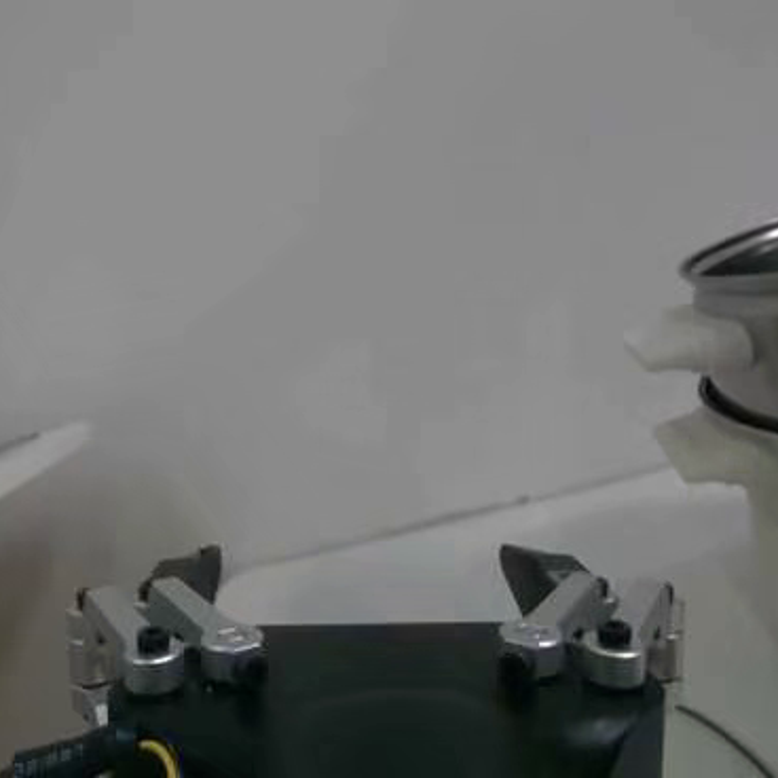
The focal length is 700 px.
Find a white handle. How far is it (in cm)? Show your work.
Position in the image: (692, 341)
Endpoints: (624, 336), (751, 341)
Size in pixels = √((751 − 624)² + (341 − 336)²) = 127 px
Real size ≈ 6.5 cm
Depth = focal length × real size ÷ size in pixels = 700 × 6.5 ÷ 127 = 35.8 cm
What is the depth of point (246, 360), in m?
0.70
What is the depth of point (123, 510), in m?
0.75
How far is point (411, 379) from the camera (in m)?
0.68
